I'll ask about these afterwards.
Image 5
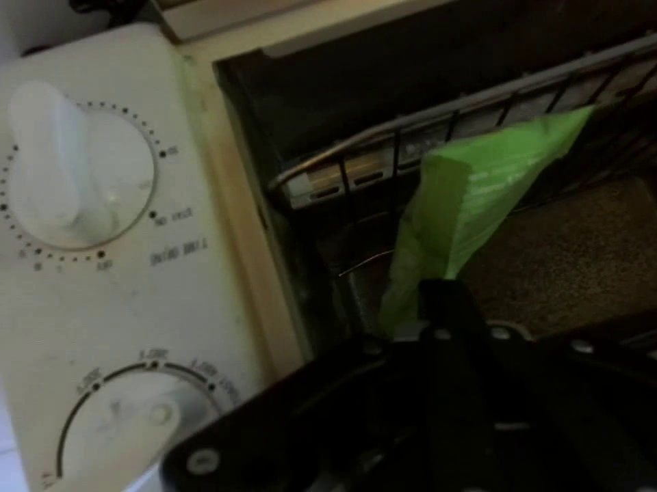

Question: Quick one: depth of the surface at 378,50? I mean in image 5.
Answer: 193 mm.

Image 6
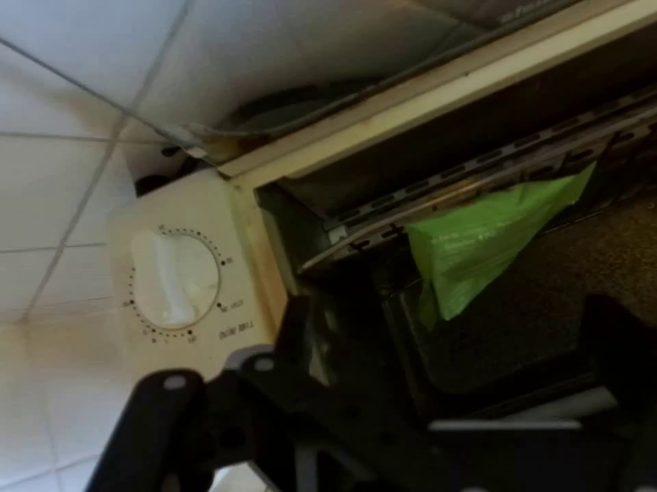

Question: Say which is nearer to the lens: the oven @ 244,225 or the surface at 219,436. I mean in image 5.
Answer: The surface at 219,436.

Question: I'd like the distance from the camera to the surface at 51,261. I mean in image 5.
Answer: 132 mm.

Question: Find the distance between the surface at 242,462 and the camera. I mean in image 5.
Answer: 87 mm.

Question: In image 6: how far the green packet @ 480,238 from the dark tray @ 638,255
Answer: 230 mm.

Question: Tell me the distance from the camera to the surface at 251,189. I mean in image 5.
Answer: 141 mm.

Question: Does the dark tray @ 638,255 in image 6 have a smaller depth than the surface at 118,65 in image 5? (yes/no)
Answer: No.

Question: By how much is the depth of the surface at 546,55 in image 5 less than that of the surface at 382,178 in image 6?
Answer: 42 mm.

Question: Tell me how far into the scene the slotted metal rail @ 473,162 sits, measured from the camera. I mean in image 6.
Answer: 267 mm.

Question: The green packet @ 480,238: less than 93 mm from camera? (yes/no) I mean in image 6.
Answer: No.

